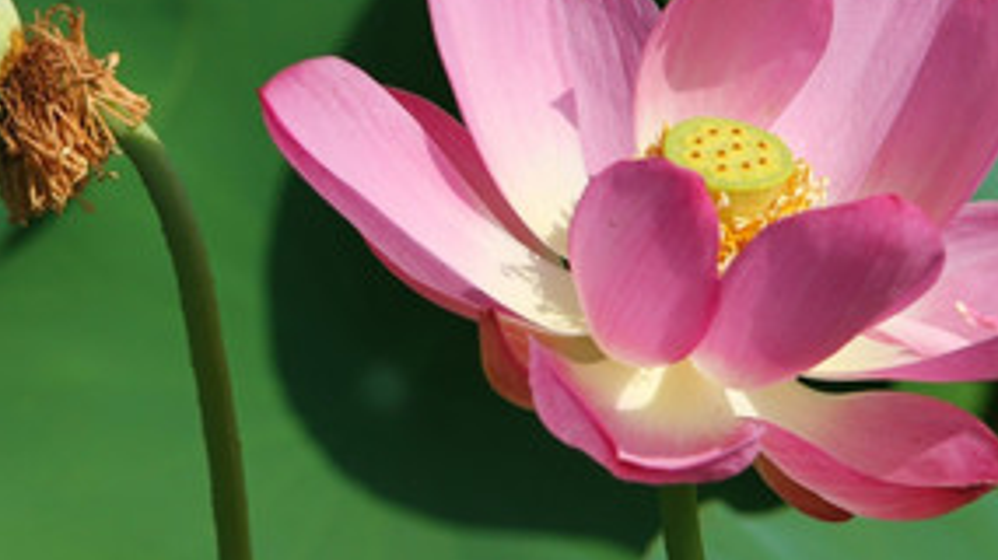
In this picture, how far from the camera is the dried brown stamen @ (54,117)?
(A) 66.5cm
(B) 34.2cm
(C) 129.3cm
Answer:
A
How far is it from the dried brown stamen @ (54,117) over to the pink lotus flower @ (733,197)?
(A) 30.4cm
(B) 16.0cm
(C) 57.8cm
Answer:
B
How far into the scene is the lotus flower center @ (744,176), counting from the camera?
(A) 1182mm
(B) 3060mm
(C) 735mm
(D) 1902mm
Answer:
C
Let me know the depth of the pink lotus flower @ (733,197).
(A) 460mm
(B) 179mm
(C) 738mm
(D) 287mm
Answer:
C
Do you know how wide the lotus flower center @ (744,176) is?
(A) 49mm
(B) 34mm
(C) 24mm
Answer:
B
